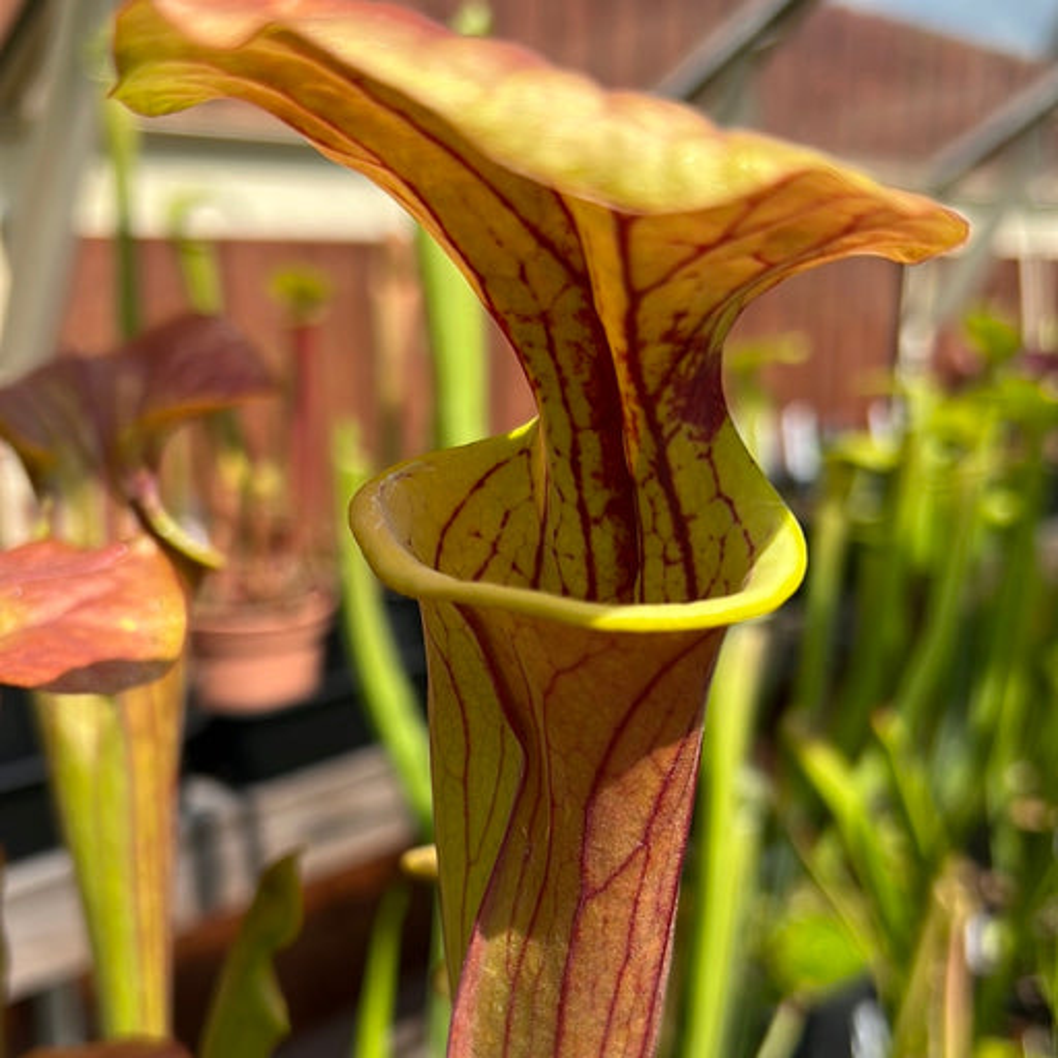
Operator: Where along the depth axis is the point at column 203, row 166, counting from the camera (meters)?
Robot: around 1.711 m
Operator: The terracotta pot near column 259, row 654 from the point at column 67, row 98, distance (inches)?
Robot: around 18.2 in
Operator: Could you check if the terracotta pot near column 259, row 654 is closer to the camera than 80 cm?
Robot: no
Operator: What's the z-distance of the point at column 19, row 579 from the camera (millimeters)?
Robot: around 541 mm
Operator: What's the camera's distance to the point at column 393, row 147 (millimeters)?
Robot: around 492 mm
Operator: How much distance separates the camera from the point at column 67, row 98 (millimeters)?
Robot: around 1022 mm
